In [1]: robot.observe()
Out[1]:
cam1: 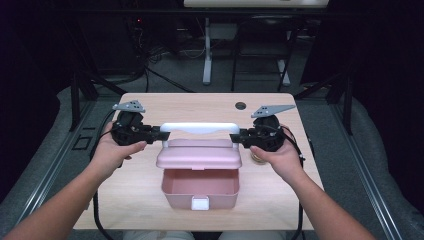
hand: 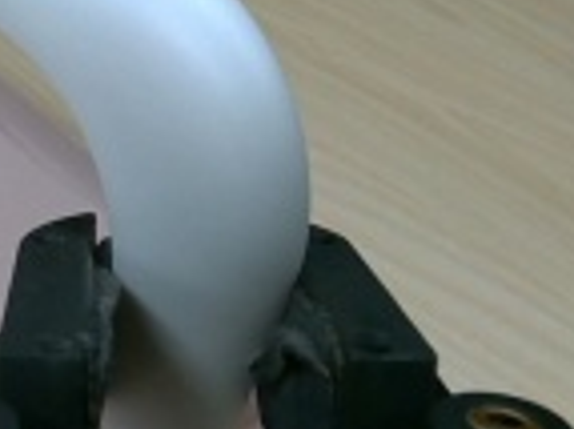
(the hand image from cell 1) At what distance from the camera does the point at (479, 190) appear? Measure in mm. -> Approximately 412 millimetres.
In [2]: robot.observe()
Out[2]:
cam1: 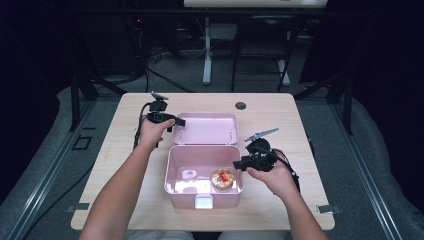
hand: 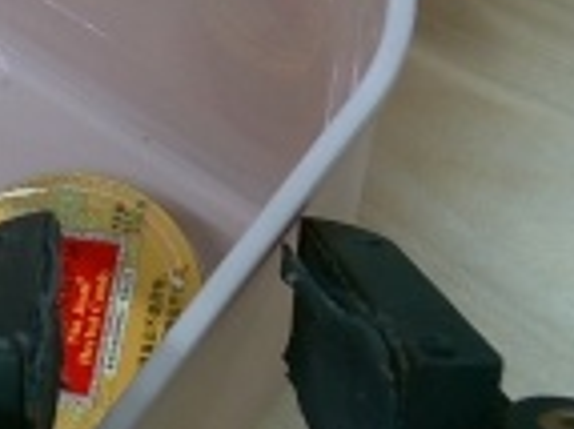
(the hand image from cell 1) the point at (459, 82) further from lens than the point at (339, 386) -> yep
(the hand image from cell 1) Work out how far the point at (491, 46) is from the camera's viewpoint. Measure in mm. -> Maybe 469 millimetres.
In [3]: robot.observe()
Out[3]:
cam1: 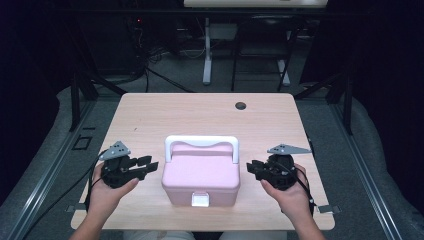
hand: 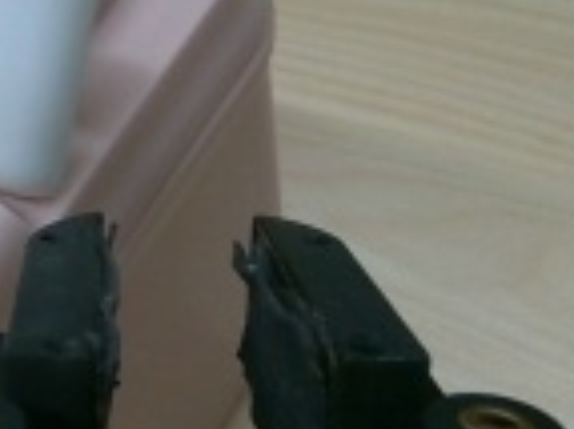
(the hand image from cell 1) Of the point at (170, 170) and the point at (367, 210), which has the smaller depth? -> That would be the point at (170, 170).
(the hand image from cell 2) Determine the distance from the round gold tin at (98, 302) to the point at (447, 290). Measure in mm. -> Best guess: 85 millimetres.
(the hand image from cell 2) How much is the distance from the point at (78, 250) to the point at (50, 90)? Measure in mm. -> Straight line: 64 millimetres.
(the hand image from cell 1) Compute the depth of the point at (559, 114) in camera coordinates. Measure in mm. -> Approximately 441 millimetres.
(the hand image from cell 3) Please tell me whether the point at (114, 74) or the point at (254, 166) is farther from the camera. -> My answer is the point at (254, 166).
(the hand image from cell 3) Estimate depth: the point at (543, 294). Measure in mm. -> Approximately 283 millimetres.
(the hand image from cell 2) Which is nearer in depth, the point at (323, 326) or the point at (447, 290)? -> It's the point at (323, 326).
